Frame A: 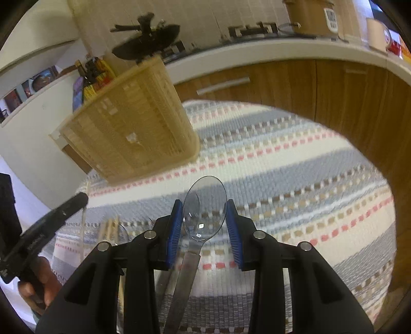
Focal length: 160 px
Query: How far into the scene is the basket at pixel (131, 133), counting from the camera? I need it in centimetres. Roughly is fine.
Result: 18
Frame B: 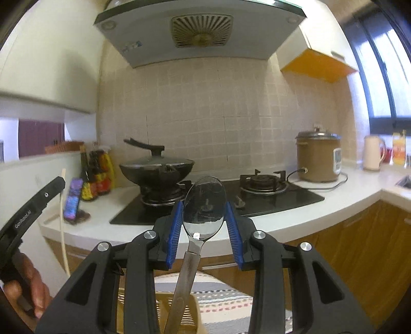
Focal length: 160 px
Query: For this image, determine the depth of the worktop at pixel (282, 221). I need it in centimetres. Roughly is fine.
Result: 36
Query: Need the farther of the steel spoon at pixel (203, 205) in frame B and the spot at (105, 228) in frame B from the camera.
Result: spot at (105, 228) in frame B
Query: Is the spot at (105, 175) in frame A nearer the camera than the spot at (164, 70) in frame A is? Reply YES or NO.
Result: NO
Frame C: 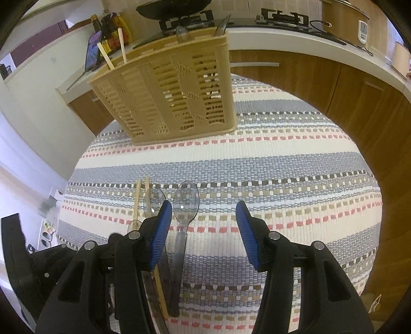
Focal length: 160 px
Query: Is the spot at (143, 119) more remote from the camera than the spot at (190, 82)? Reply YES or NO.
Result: YES
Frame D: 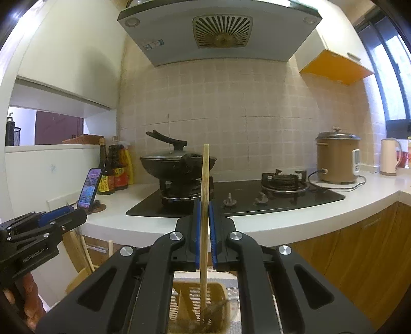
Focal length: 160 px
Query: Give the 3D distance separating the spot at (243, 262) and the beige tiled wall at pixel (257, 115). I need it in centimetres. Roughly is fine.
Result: 92
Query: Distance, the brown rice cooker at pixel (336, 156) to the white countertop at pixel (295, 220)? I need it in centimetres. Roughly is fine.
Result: 49
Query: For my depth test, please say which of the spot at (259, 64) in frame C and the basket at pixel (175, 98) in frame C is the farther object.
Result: spot at (259, 64) in frame C
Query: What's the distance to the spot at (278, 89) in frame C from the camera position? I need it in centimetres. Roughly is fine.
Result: 27
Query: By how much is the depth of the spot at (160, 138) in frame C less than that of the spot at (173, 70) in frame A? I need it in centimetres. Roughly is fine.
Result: 8
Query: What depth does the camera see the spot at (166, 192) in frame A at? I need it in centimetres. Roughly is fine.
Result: 20
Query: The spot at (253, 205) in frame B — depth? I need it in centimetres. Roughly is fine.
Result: 48
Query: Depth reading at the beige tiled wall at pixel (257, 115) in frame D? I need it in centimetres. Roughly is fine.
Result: 86
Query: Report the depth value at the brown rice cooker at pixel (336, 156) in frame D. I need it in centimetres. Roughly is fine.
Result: 55
